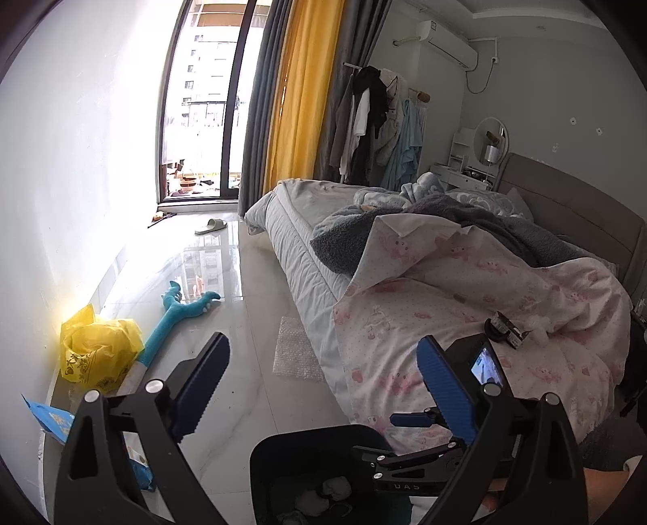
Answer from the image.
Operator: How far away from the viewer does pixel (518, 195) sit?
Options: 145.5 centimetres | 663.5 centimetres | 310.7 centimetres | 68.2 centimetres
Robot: 145.5 centimetres
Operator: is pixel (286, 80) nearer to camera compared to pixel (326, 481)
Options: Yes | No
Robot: No
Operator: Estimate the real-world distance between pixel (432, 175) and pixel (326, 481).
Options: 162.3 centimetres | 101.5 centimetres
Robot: 101.5 centimetres
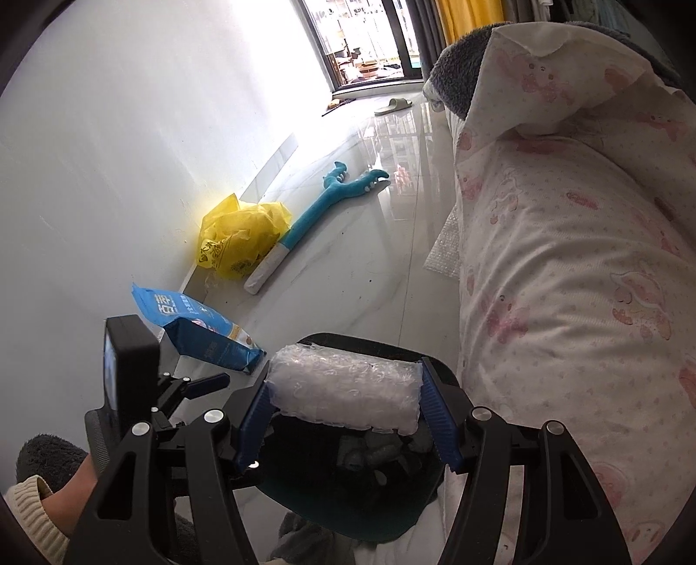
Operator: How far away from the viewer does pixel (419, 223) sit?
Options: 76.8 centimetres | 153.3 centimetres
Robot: 76.8 centimetres
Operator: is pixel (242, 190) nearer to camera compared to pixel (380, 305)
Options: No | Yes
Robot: No
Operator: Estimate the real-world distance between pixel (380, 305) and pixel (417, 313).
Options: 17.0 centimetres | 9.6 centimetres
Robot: 9.6 centimetres
